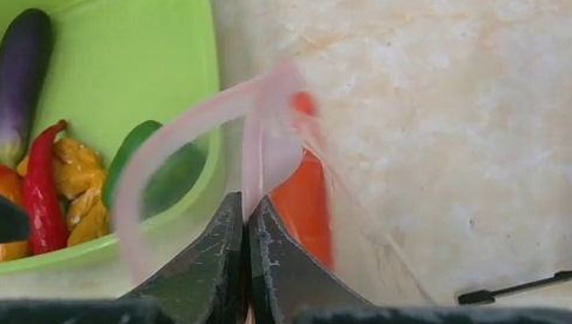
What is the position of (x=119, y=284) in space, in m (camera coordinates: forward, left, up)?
(0.432, 0.142, -0.104)

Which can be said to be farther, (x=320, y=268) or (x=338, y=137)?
(x=338, y=137)

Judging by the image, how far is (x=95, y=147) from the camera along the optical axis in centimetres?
49.5

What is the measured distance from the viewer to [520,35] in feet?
1.452

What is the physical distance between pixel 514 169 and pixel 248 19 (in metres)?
0.293

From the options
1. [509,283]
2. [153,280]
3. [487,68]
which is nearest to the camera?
[153,280]

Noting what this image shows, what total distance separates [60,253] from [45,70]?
26.0 centimetres

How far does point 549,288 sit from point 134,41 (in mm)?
449

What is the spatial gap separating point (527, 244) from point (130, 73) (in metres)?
0.399

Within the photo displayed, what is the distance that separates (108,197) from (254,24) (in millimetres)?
229

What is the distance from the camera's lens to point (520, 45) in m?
0.438

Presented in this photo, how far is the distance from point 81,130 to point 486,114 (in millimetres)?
382

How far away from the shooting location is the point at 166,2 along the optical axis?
56.0cm

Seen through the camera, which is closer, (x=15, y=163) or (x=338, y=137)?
(x=338, y=137)

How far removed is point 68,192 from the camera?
0.457 metres

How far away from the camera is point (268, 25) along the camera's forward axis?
0.514m

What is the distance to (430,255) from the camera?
0.384 metres

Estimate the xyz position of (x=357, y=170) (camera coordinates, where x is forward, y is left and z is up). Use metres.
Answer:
(0.426, -0.058, -0.006)

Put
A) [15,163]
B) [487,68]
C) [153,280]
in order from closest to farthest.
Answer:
1. [153,280]
2. [487,68]
3. [15,163]

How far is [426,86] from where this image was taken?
0.443 meters

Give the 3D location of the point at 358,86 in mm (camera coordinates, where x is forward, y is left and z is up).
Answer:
(459, -64, 68)

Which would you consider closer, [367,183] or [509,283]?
[509,283]

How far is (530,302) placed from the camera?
0.356m
